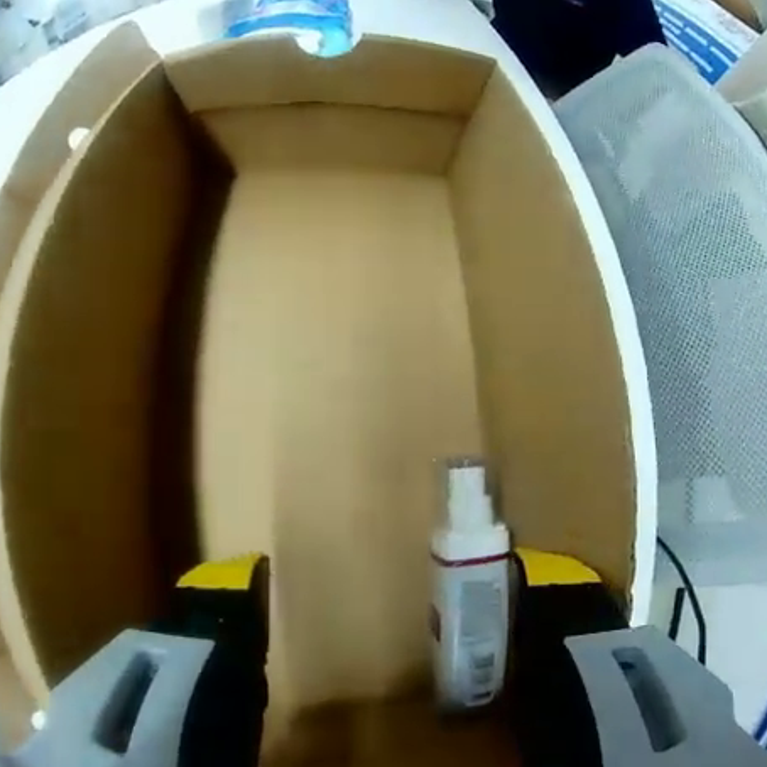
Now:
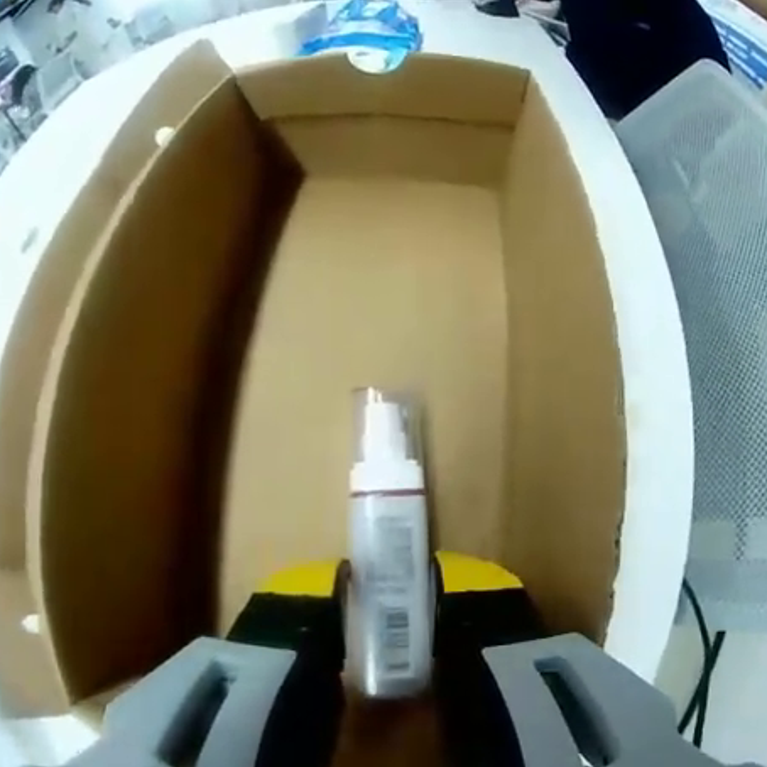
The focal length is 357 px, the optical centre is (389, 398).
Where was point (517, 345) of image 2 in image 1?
[484, 342]
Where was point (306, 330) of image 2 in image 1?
[257, 345]
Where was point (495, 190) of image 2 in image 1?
[446, 180]
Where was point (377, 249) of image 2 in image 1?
[324, 248]
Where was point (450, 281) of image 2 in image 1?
[405, 278]
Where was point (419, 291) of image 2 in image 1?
[374, 291]
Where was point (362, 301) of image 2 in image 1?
[314, 307]
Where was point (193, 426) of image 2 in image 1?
[149, 469]
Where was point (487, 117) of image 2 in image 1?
[440, 103]
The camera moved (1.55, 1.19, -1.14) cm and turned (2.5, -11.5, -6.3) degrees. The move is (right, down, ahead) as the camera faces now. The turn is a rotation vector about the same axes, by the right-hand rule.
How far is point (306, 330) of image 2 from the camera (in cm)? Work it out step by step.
Same point in image 1: (257, 345)
Lens distortion: too large to triangulate
Depth ≈ 16.8 cm
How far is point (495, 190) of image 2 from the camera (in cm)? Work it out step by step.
Same point in image 1: (446, 180)
Lens distortion: too large to triangulate
Depth ≈ 19.0 cm
